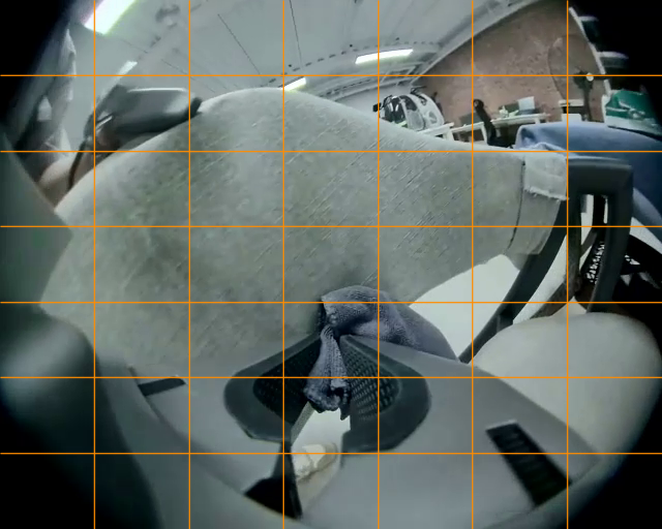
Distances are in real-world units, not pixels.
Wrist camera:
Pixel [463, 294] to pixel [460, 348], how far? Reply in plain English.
Estimated: 268 millimetres.

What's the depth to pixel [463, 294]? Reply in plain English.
It's about 589 millimetres away.

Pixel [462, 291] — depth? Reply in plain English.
Pixel [462, 291] sits about 603 millimetres away.

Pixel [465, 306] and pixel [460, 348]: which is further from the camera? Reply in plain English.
Pixel [465, 306].

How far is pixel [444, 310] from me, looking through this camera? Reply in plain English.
The depth is 592 millimetres.

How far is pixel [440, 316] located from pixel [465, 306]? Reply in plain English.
The distance is about 127 millimetres.

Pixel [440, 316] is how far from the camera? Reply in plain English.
581 millimetres or so.

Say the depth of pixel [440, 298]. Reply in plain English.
Roughly 651 millimetres.

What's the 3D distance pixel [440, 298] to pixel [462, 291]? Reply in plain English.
Roughly 115 millimetres in a straight line.

